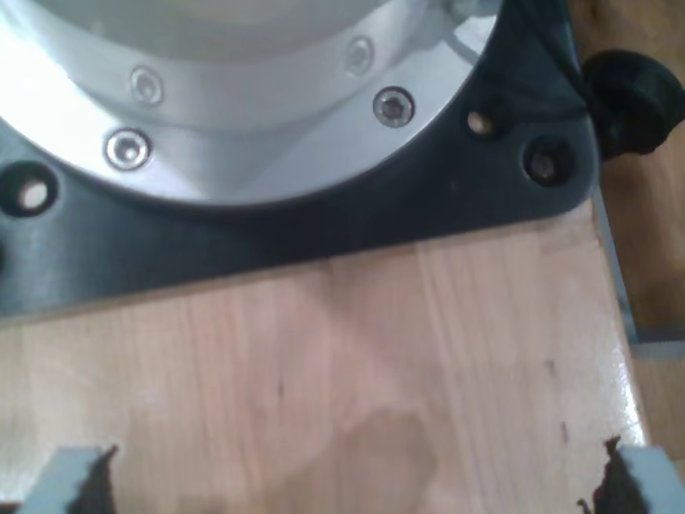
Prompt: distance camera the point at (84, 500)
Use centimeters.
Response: The camera is 11.7 cm from the point at (84, 500).

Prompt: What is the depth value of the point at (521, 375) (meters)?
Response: Its depth is about 0.187 m.

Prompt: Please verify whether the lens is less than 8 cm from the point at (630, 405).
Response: no

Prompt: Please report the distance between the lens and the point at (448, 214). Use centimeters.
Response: Looks like 18.5 cm.

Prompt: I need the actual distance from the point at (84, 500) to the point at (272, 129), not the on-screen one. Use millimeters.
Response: Looks like 61 mm.

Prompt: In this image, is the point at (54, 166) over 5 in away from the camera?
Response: yes

